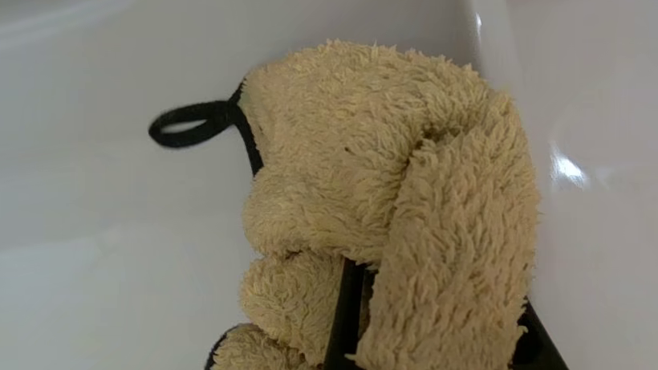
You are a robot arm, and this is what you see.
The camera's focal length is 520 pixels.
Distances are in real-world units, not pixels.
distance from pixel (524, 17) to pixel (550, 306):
13.5cm
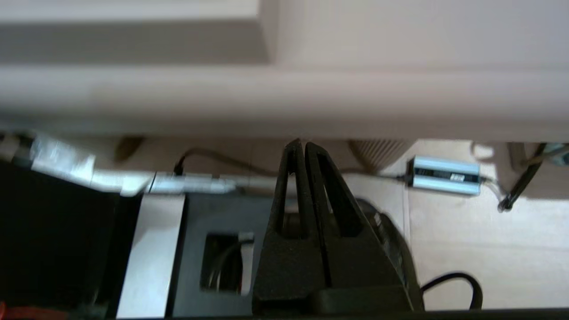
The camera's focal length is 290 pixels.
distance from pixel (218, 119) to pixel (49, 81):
18.8cm
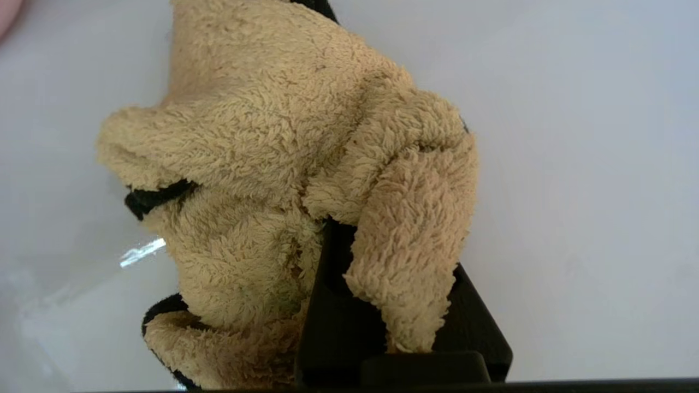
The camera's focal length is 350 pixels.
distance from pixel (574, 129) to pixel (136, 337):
19.5cm
